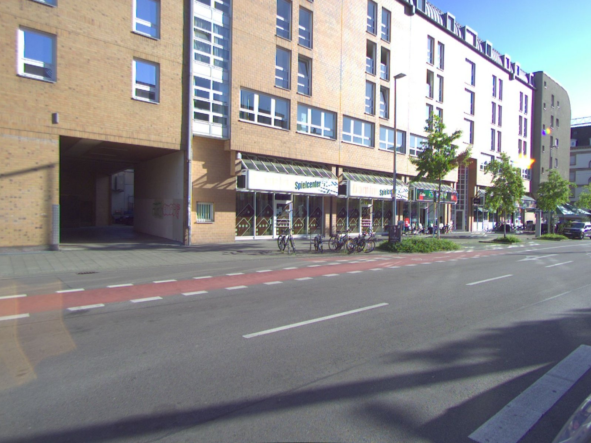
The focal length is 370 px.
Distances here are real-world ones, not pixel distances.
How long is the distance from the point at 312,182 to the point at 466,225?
2241 centimetres

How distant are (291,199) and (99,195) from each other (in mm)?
17425

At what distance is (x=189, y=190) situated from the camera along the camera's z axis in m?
17.5

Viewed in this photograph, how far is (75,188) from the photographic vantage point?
28898mm

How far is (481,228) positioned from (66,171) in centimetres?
3938

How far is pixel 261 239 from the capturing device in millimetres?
21038

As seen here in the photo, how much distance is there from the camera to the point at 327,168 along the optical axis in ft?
77.6

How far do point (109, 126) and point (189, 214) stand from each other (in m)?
4.90

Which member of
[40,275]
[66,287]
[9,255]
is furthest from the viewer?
[9,255]

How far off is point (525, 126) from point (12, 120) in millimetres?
49426

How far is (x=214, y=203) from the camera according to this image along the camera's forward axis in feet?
62.8

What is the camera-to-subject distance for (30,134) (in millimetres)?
13663

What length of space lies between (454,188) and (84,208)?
3119 cm

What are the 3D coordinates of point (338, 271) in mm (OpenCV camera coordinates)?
(1237, 1390, 10598)

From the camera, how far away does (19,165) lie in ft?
44.3

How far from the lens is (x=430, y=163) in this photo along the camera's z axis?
70.6ft

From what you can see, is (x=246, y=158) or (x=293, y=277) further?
(x=246, y=158)

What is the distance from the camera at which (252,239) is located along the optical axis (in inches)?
810

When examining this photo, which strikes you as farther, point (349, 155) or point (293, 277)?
point (349, 155)

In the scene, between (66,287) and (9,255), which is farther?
(9,255)

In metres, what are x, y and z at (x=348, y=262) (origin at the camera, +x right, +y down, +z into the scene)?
(1.88, 1.39, 12.86)

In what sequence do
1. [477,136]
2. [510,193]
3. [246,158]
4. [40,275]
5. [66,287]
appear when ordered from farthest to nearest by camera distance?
[477,136]
[510,193]
[246,158]
[40,275]
[66,287]

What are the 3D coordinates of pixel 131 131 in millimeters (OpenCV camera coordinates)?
(-7040, -3735, 15870)
